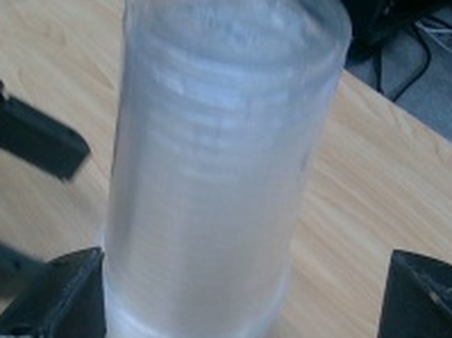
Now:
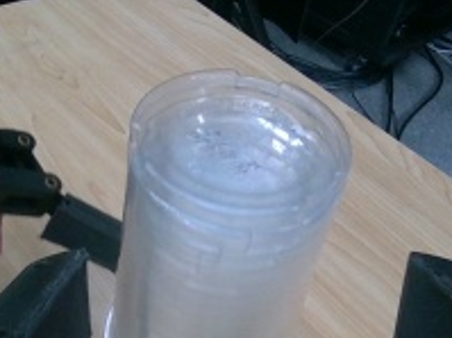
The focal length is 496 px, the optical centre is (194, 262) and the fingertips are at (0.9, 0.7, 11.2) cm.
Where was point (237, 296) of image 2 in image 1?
[235, 181]
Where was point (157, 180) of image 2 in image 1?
[154, 48]
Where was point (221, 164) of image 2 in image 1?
[219, 36]
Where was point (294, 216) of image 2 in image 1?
[293, 84]
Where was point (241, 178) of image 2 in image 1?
[240, 48]
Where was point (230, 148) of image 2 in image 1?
[228, 23]
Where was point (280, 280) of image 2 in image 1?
[280, 164]
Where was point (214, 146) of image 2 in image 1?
[212, 21]
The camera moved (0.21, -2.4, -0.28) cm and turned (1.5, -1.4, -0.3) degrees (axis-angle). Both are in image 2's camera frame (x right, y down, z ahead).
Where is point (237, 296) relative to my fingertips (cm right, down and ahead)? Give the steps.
Match in image 1: (235, 181)
Lens distortion: small
Without the rotation = (235, 181) rotated by (-1.5, 1.4, 0.3) degrees = (247, 194)
Disparity in y = 194 - 296 = -102 px
Pixels from centre = 194 - 262 = -68 px
Depth = (focal length · move down - pixels from centre · move ahead) / disparity = (496 · (-2.4) - (-68) · (-0.28)) / (-102) = (-1190.4 - 19.04) / (-102) = -1209.44 / (-102) = 11.9 cm
Right of the camera = (x - centre x) · depth / focal length = (237 - 194) · 11.9 / 496 = 1.0 cm
Down from the camera = (y - centre y) · depth / focal length = (296 - 262) · 11.9 / 496 = 0.8 cm
Offset = (right, down, depth) - fingertips = (1.0, 0.8, 11.9) - (0.9, 0.7, 11.2) = (0.1, 0.1, 0.7) cm
Between the fingers? maybe
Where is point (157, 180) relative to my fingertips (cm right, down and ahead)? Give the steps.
Match in image 1: (154, 48)
Lens distortion: small
Without the rotation = (154, 48) rotated by (-1.5, 1.4, 0.3) degrees = (168, 63)
Disparity in y = 63 - 180 = -117 px
Pixels from centre = 63 - 262 = -199 px
Depth = (focal length · move down - pixels from centre · move ahead) / disparity = (496 · (-2.4) - (-199) · (-0.28)) / (-117) = (-1190.4 - 55.72) / (-117) = -1246.12 / (-117) = 10.7 cm
Right of the camera = (x - centre x) · depth / focal length = (157 - 194) · 10.7 / 496 = -0.8 cm
Down from the camera = (y - centre y) · depth / focal length = (180 - 262) · 10.7 / 496 = -1.8 cm
Offset = (right, down, depth) - fingertips = (-0.8, -1.8, 10.7) - (0.9, 0.7, 11.2) = (-1.7, -2.5, -0.5) cm
Between the fingers? no
